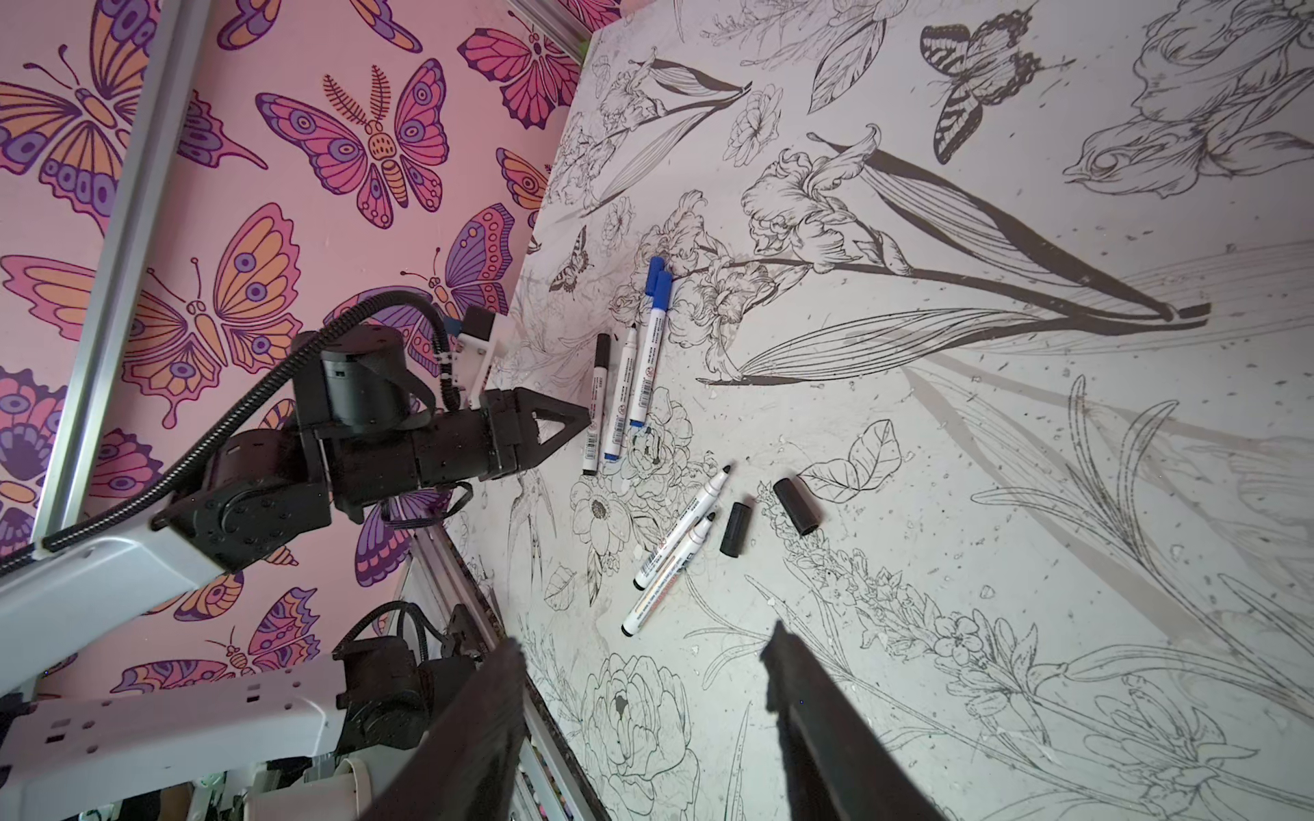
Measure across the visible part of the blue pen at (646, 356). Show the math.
True size ≈ 15.3 cm
Opposite edges: (634, 427), (663, 259)
Apparent size = √((663 − 634)² + (427 − 259)²) = 170 px
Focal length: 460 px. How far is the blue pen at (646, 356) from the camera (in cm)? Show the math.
Distance = focal length × true size ÷ apparent size = 460 × 15.3 ÷ 170 = 41.4 cm
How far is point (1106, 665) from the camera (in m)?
0.195
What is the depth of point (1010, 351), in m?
0.239
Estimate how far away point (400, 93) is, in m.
0.591
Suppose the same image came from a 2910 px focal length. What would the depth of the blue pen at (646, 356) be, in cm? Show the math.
Distance = focal length × true size ÷ apparent size = 2910 × 15.3 ÷ 170 = 261.9 cm
